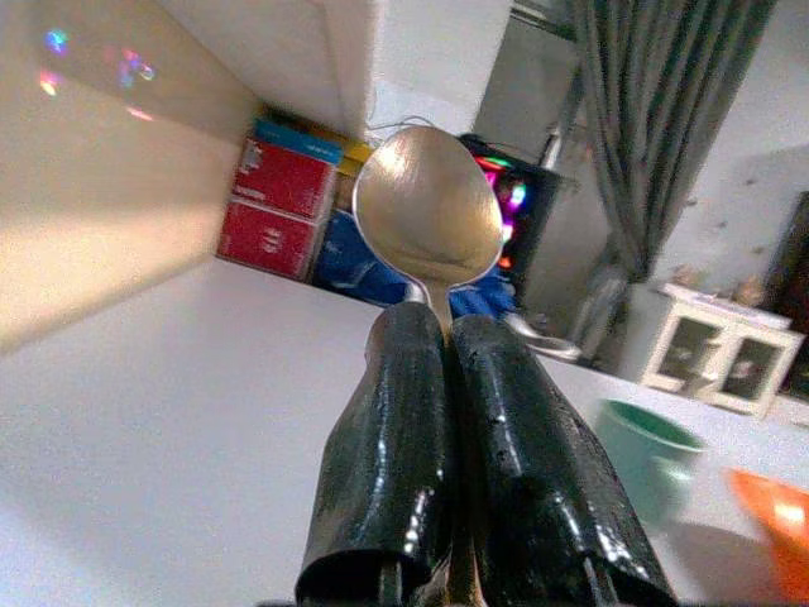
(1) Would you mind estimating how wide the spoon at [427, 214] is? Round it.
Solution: 4 cm
